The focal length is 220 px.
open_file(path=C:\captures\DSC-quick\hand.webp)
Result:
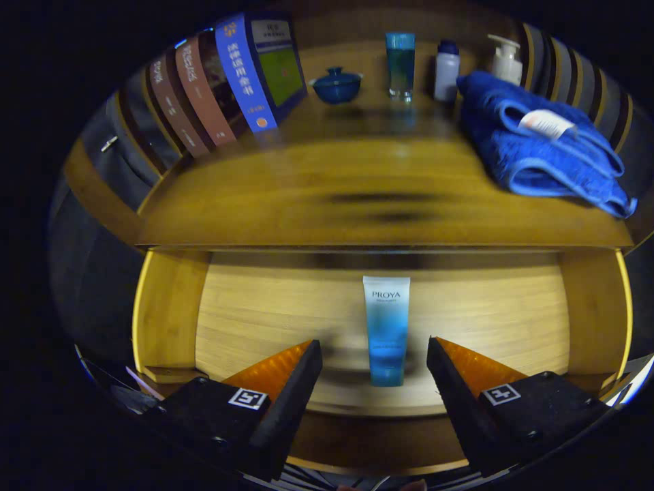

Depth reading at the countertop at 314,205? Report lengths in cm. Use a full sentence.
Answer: The countertop at 314,205 has a depth from the camera of 16.2 cm.
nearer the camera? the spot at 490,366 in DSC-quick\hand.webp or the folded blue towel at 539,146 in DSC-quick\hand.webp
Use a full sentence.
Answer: Of the spot at 490,366 in DSC-quick\hand.webp and the folded blue towel at 539,146 in DSC-quick\hand.webp, nearest the camera position is the spot at 490,366 in DSC-quick\hand.webp.
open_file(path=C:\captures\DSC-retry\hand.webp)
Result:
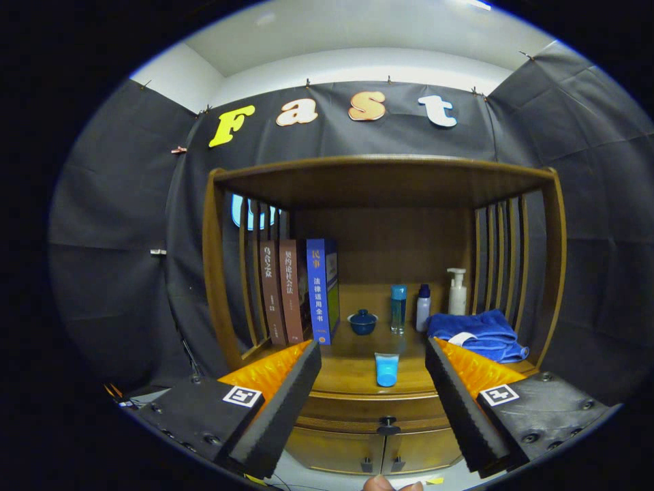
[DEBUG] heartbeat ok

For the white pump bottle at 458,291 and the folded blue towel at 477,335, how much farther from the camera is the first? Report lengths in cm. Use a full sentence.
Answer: The white pump bottle at 458,291 is more remote from the camera than the folded blue towel at 477,335 by 16.7 cm.
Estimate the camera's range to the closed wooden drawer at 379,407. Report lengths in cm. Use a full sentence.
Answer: Seen from the camera, the closed wooden drawer at 379,407 lies at a depth of 26.1 cm.
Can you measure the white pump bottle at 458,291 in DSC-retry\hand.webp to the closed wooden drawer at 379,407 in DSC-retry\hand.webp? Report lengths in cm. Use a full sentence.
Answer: The distance from the white pump bottle at 458,291 in DSC-retry\hand.webp to the closed wooden drawer at 379,407 in DSC-retry\hand.webp is 37.3 cm.
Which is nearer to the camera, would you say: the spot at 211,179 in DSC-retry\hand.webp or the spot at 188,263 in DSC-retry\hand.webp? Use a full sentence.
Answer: Between the spot at 211,179 in DSC-retry\hand.webp and the spot at 188,263 in DSC-retry\hand.webp, the lens is nearest to the spot at 211,179 in DSC-retry\hand.webp.
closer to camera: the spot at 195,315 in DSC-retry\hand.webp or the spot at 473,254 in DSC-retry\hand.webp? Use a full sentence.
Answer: Of the spot at 195,315 in DSC-retry\hand.webp and the spot at 473,254 in DSC-retry\hand.webp, the shallower in depth is the spot at 473,254 in DSC-retry\hand.webp.
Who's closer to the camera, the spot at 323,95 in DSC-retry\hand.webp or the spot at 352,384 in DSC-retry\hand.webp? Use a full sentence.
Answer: Between the spot at 323,95 in DSC-retry\hand.webp and the spot at 352,384 in DSC-retry\hand.webp, the one closer to the camera is the spot at 352,384 in DSC-retry\hand.webp.
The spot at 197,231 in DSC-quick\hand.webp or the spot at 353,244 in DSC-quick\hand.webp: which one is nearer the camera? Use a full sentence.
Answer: Between the spot at 197,231 in DSC-quick\hand.webp and the spot at 353,244 in DSC-quick\hand.webp, the one closer to the camera is the spot at 353,244 in DSC-quick\hand.webp.
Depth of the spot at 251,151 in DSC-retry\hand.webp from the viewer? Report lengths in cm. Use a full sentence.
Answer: The depth of the spot at 251,151 in DSC-retry\hand.webp is 101.9 cm.
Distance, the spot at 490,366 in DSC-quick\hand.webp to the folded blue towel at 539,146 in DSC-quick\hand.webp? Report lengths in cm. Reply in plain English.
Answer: Straight-line distance, the spot at 490,366 in DSC-quick\hand.webp to the folded blue towel at 539,146 in DSC-quick\hand.webp: 18.3 cm.
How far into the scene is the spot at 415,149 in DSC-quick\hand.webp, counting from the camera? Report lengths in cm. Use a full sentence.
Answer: The camera is separated from the spot at 415,149 in DSC-quick\hand.webp by 17.8 cm.
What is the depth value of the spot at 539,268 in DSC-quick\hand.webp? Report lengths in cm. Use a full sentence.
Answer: The estimated depth of the spot at 539,268 in DSC-quick\hand.webp from the camera is 18.1 cm.
